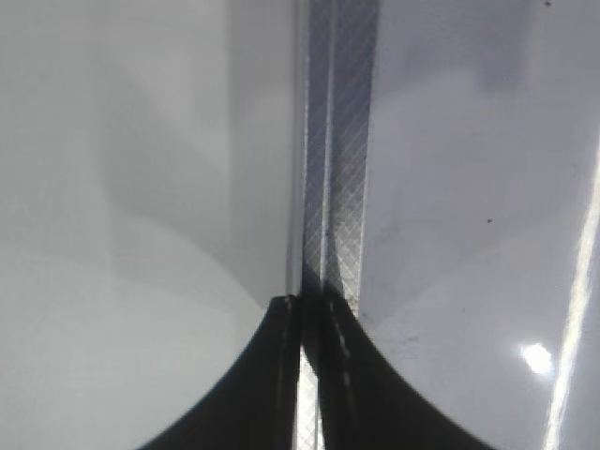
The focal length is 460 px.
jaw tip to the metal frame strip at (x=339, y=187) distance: 0.042 m
